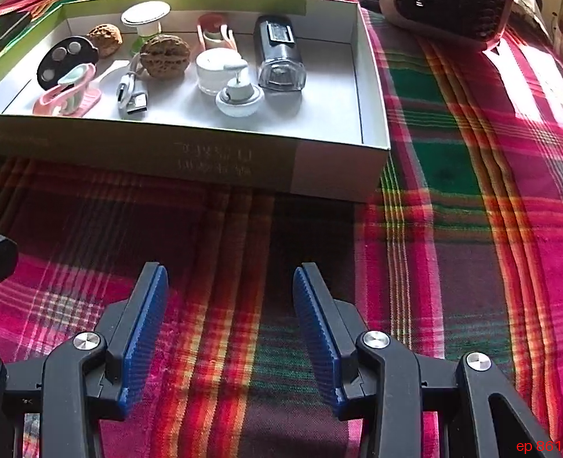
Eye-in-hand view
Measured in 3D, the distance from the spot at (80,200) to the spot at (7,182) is 55 mm.
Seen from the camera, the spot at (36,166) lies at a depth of 162 mm.
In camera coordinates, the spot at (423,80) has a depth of 222 mm.
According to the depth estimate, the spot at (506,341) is 130 mm from the camera.
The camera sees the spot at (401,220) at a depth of 159 mm.
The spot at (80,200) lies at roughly 154 mm from the camera.
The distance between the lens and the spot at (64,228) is 145 mm.
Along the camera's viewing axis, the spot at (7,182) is 155 mm out.
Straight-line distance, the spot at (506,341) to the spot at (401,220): 76 mm.
